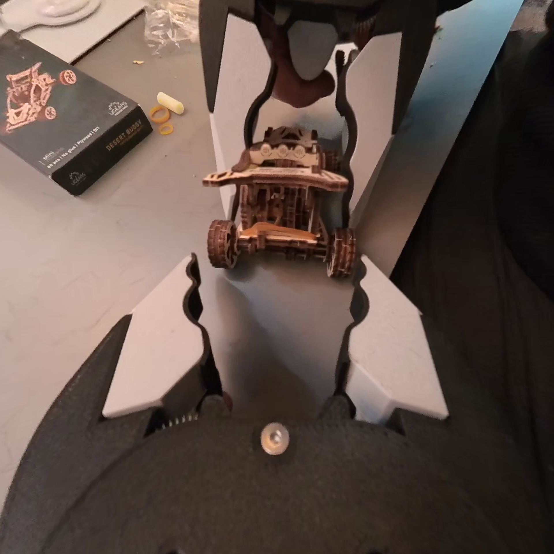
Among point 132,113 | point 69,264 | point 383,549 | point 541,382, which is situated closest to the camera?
point 383,549

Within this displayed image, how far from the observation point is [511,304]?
0.497ft

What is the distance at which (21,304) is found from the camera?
16.5 cm

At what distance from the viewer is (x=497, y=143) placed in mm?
194

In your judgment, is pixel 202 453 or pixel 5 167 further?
pixel 5 167

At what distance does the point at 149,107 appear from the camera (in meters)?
0.228

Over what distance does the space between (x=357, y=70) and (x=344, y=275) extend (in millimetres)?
106

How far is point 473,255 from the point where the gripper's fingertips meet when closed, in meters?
0.140

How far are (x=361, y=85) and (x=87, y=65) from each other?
1.036 feet

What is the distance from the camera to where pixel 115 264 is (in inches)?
6.83

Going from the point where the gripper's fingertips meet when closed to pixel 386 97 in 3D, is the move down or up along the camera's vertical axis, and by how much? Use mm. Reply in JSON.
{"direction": "up", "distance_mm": 75}

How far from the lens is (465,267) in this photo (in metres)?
0.162

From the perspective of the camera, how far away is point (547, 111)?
151 mm

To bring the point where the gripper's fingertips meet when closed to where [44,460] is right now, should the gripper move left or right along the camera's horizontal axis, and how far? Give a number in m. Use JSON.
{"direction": "left", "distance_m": 0.050}

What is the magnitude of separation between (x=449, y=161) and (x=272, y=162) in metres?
0.162

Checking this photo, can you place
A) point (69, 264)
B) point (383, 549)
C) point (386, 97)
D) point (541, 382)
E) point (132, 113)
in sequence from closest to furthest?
point (383, 549), point (386, 97), point (541, 382), point (69, 264), point (132, 113)

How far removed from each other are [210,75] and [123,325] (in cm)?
12.7

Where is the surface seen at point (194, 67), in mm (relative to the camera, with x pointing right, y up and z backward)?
(-87, 221, -245)

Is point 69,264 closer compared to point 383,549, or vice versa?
point 383,549

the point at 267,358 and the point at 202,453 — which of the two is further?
the point at 267,358

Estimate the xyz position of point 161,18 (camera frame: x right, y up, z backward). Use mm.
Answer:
(-124, 277, -249)

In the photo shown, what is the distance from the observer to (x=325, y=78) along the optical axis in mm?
150

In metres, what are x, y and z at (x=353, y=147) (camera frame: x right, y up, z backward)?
(0.043, 0.073, -0.131)

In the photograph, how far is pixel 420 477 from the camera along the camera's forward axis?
0.044m

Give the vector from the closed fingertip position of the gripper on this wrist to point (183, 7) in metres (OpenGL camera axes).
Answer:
(-0.103, 0.280, -0.104)

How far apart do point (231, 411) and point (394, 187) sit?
0.200 meters

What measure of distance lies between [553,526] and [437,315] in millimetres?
125
